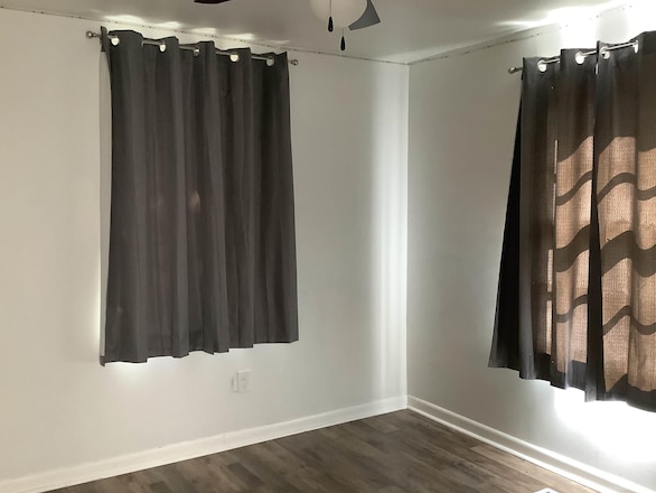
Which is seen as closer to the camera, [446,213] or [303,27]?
[303,27]

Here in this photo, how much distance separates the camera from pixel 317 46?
3.71 meters

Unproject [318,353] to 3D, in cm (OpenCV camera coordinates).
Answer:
(-6, 66, 396)

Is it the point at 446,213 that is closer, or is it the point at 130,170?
the point at 130,170

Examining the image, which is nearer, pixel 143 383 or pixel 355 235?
pixel 143 383

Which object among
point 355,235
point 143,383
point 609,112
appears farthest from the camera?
point 355,235

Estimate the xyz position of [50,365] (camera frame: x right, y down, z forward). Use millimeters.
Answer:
(-1352, 582, 3126)

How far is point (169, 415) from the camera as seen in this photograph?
3.46 m

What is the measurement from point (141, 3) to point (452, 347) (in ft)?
8.44

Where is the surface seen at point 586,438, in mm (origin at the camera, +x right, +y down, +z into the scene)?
(1268, 944, 3160)

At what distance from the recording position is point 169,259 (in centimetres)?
329

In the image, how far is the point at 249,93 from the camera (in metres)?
3.46

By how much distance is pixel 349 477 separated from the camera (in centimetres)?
327

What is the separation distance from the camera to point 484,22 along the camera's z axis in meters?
3.22

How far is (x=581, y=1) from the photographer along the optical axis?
9.41 ft

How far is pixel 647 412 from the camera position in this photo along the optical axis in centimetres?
285

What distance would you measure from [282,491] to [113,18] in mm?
2447

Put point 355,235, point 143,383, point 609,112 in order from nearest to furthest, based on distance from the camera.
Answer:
point 609,112
point 143,383
point 355,235

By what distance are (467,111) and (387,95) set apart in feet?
1.96

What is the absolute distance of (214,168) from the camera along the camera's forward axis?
335 cm

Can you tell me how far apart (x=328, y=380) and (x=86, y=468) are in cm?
148

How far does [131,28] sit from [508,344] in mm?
2546

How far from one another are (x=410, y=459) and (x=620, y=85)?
214 centimetres
